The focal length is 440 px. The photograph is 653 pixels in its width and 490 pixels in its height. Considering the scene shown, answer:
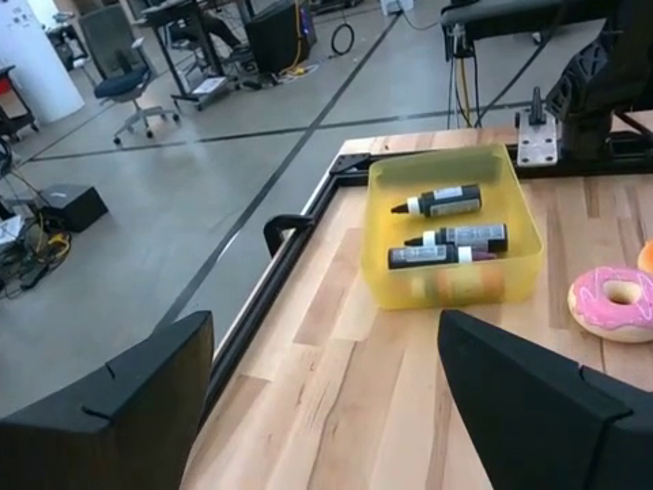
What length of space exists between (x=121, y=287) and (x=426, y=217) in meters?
2.118

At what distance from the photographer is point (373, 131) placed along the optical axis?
3030 mm

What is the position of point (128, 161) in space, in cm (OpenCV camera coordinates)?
(-179.3, -75.8, 384.8)

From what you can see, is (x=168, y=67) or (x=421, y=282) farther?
(x=168, y=67)

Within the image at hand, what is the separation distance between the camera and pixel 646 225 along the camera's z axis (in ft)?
1.758

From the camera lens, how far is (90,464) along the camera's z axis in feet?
0.165

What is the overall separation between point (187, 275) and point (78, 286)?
74.6cm

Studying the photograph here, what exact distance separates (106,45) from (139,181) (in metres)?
1.600

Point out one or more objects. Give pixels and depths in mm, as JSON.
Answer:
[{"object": "pink donut", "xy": [623, 302], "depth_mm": 440}, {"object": "yellow tray", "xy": [448, 237], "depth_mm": 551}]

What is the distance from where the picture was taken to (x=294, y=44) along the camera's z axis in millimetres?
4598

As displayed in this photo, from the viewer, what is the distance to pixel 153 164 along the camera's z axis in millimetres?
3628

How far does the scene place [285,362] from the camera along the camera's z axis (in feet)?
1.637

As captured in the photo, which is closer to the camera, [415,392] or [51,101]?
[415,392]

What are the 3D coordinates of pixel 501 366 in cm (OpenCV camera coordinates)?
(3.2, 2.2, 8.4)

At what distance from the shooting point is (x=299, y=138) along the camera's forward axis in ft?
10.733

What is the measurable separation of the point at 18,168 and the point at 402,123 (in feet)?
13.997

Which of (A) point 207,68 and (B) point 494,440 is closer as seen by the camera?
(B) point 494,440

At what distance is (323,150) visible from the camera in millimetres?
3001
